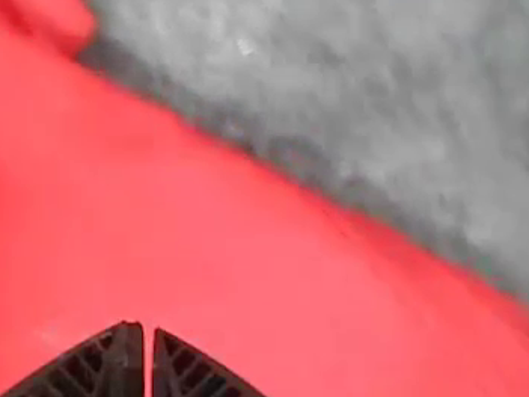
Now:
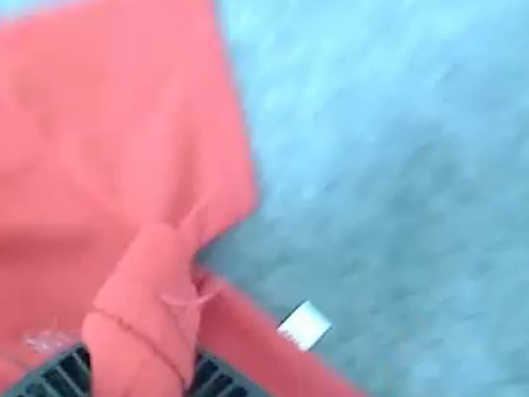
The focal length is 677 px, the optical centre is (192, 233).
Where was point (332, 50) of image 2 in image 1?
out of view
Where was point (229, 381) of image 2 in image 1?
on the gripper
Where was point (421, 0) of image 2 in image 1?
out of view
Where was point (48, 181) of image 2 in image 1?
out of view
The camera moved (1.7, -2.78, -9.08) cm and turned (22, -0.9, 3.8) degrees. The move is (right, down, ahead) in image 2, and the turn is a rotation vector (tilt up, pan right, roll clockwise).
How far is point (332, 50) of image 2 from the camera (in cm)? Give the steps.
Match in image 1: out of view, so can't triangulate
Estimated depth ~ 28.0 cm
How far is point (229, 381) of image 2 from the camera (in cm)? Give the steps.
Match in image 1: it moves with the camera, so can't triangulate
Estimated depth ~ 11.9 cm
